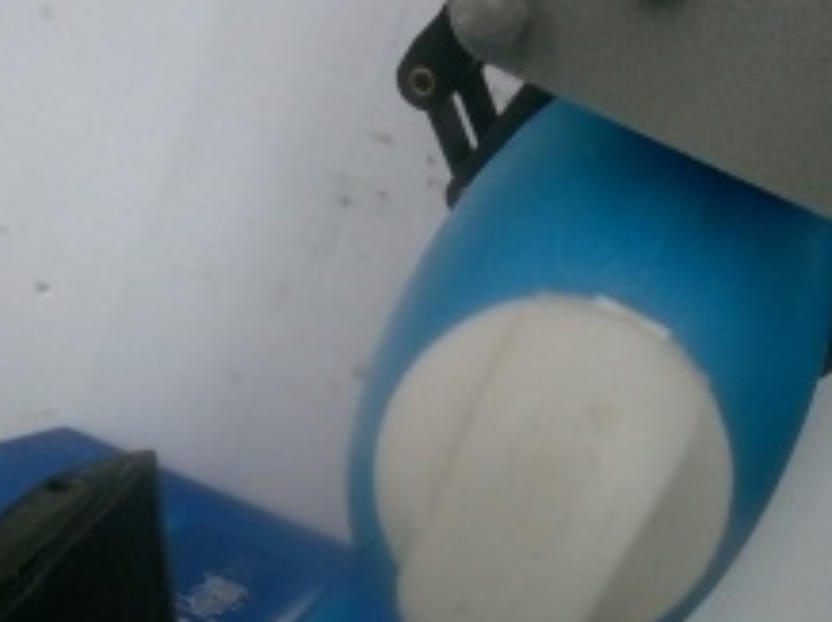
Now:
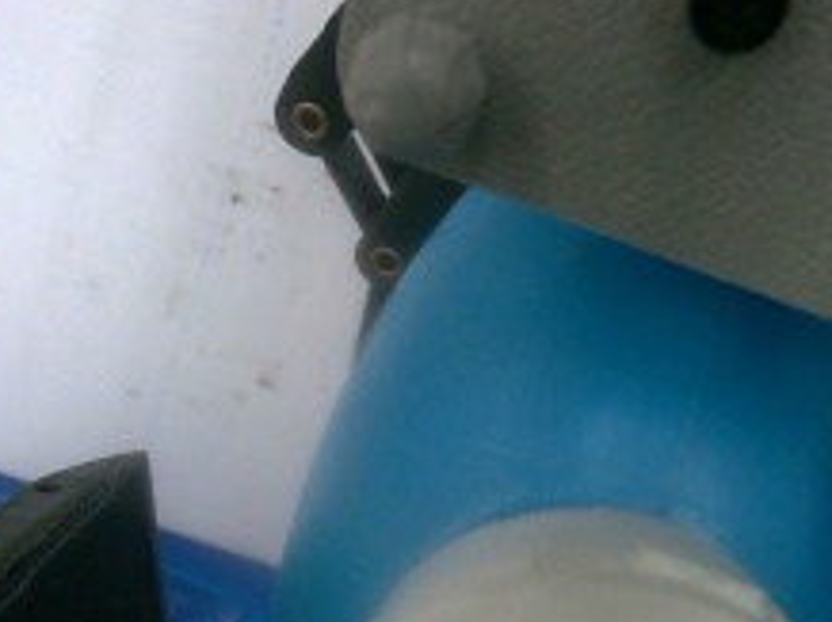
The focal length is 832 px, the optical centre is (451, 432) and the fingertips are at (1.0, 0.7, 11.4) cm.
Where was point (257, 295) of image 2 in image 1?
[356, 291]
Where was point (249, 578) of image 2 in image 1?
[336, 554]
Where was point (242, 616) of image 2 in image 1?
[330, 582]
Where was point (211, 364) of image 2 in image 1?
[310, 353]
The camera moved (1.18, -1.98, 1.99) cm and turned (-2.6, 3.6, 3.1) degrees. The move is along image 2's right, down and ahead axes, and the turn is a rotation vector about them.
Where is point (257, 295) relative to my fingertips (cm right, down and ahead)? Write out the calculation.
Match in image 1: (356, 291)
Lens distortion: small
Corrected for the turn = (356, 291) rotated by (2.6, -3.6, -3.1) degrees = (293, 257)
Disparity in y = 257 − 295 = -38 px
Pixels from centre = 257 − 432 = -175 px
Depth = (focal length × move down − pixels from centre × move ahead) / disparity = (832 × (-1.98) − (-175) × 1.99) / (-38) = (-1647.36 − (-348.25)) / (-38) = -1299.11 / (-38) = 34.2 cm
Right of the camera = (x − centre x) × depth / focal length = (257 − 451) × 34.2 / 832 = -8.0 cm
Down from the camera = (y − centre y) × depth / focal length = (295 − 432) × 34.2 / 832 = -5.6 cm
From the fingertips = (right, down, depth) − fingertips = (-8.0, -5.6, 34.2) − (1.0, 0.7, 11.4) = (-9.0, -6.3, 22.8) cm
Would the fingertips close on that exact spot? no
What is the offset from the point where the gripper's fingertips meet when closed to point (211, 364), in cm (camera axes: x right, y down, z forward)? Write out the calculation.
Match in image 1: (310, 353)
Lens distortion: small
Corrected for the turn = (310, 353) rotated by (2.6, -3.6, -3.1) degrees = (250, 323)
Disparity in y = 323 − 364 = -41 px
Pixels from centre = 323 − 432 = -109 px
Depth = (focal length × move down − pixels from centre × move ahead) / disparity = (832 × (-1.98) − (-109) × 1.99) / (-41) = (-1647.36 − (-216.91)) / (-41) = -1430.45 / (-41) = 34.9 cm
Right of the camera = (x − centre x) × depth / focal length = (211 − 451) × 34.9 / 832 = -10.1 cm
Down from the camera = (y − centre y) × depth / focal length = (364 − 432) × 34.9 / 832 = -2.9 cm
From the fingertips = (right, down, depth) − fingertips = (-10.1, -2.9, 34.9) − (1.0, 0.7, 11.4) = (-11.1, -3.6, 23.5) cm
Would the fingertips close on that exact spot? no
